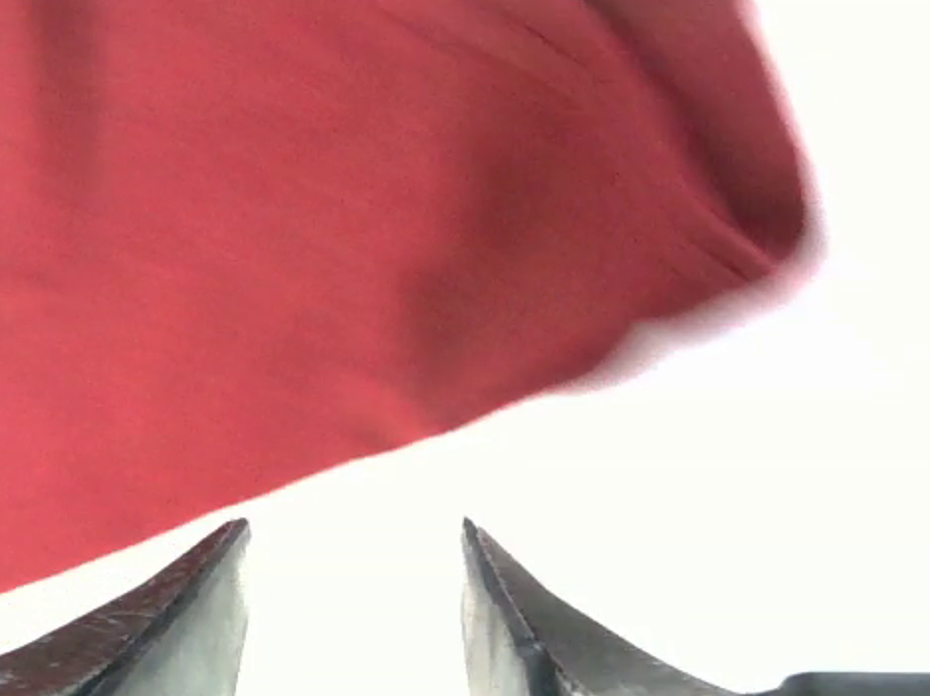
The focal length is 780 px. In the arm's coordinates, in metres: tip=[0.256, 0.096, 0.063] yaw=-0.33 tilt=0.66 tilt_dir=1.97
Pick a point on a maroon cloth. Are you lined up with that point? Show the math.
Maroon cloth: at (116, 252)
Spot straight below the gripper: (462, 444)
Gap right in the picture ≈ -0.100 m
Gap up in the picture ≈ 0.041 m
Picture right, in the arm's axes = (cos(yaw), sin(yaw)) = (cos(-0.33), sin(-0.33)) = (0.946, -0.324)
Picture up, in the arm's axes = (-sin(yaw), cos(yaw)) = (0.324, 0.946)
Move = gap right · picture right + gap up · picture up = -0.100 · (0.946, -0.324) + 0.041 · (0.324, 0.946) = (-0.081, 0.071) m
New position = tip + move = (0.256, 0.096) + (-0.081, 0.071) = (0.175, 0.167) m
Distance to move = √((-0.081)² + 0.071²) = 0.108 m
Lined up (within 0.02 m)? 0.108 ≥ 0.02, so no
